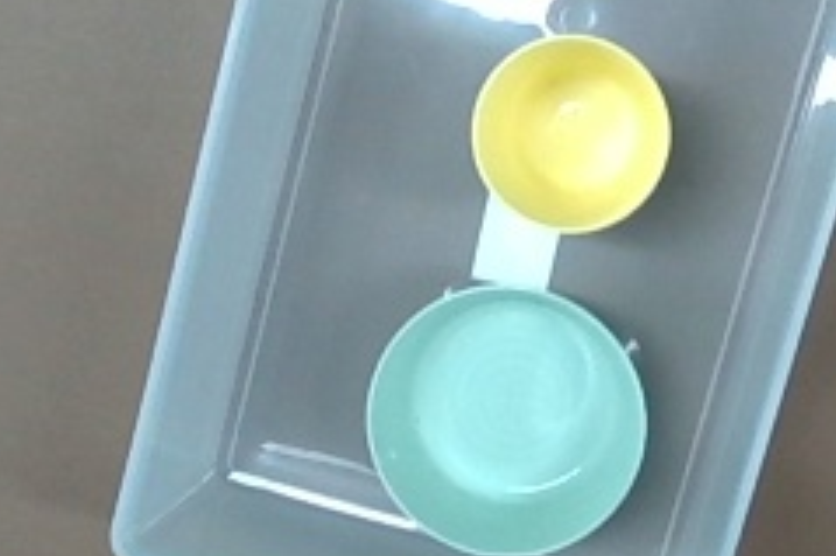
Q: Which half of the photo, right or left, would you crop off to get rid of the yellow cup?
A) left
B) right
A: B) right
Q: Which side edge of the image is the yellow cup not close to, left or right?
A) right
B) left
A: B) left
